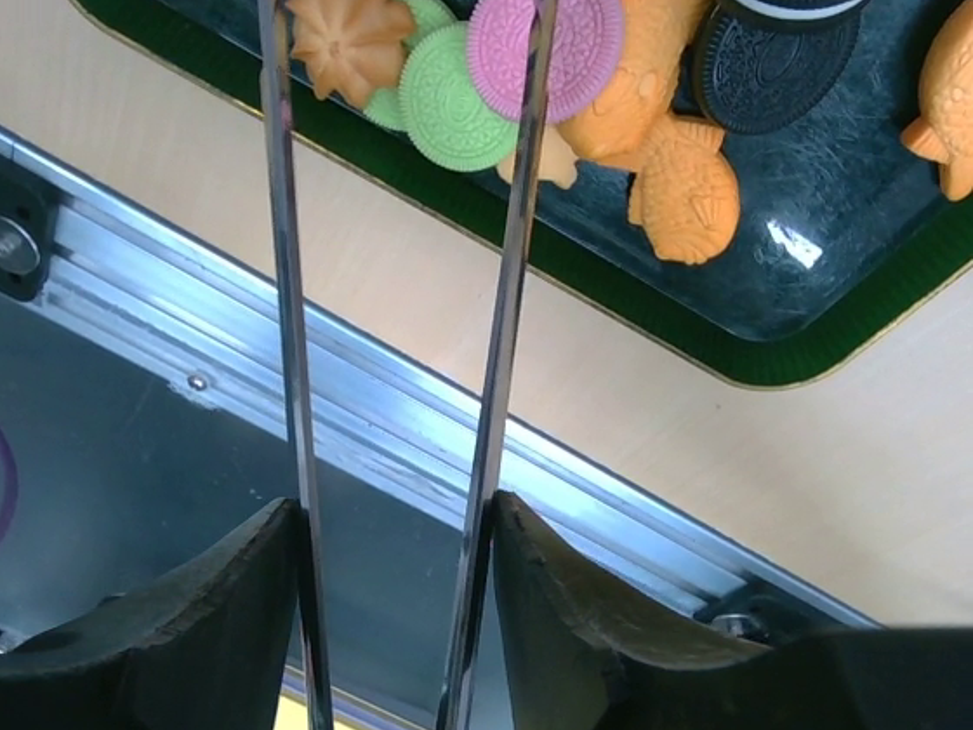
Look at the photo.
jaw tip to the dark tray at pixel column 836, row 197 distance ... 0.197 metres
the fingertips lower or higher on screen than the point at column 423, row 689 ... higher
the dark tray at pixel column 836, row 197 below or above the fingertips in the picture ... above
